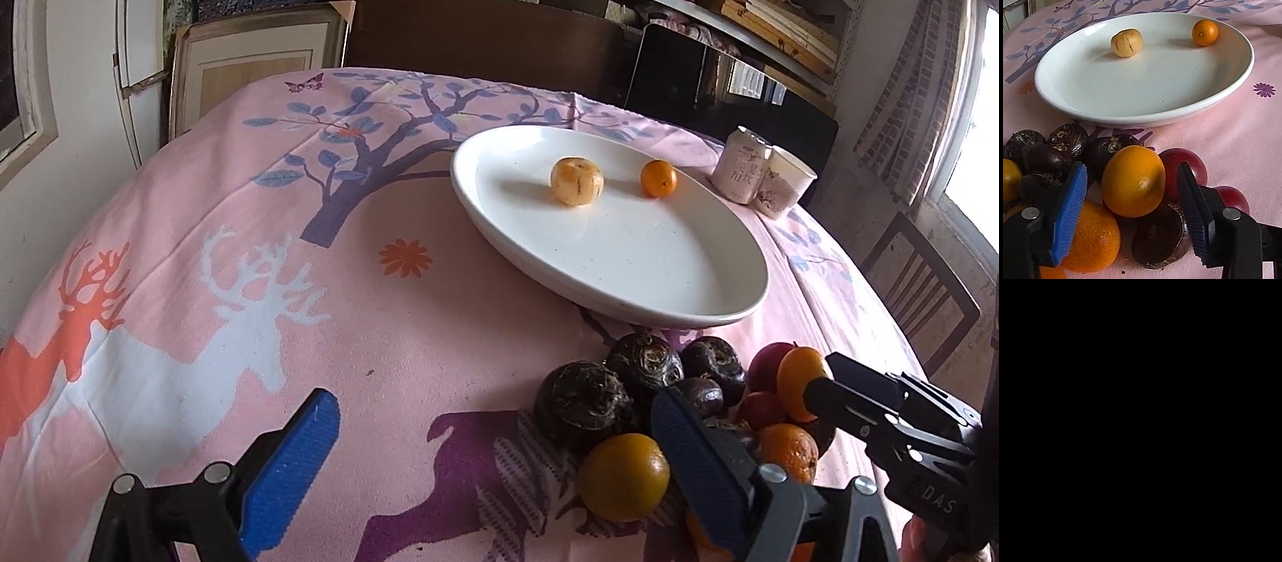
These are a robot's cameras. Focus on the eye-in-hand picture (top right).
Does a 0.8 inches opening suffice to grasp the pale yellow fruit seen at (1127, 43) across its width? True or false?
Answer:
False
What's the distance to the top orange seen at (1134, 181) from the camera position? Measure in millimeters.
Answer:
Somewhere near 120 millimeters.
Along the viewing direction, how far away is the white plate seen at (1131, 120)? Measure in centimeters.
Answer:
Estimated at 17.9 centimeters.
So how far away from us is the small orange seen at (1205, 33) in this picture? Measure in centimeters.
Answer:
Somewhere near 29.6 centimeters.
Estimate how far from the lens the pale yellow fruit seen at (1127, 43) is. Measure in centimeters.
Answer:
Roughly 29.7 centimeters.
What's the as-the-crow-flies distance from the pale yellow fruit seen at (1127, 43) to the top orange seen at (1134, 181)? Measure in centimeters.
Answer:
Approximately 21.4 centimeters.
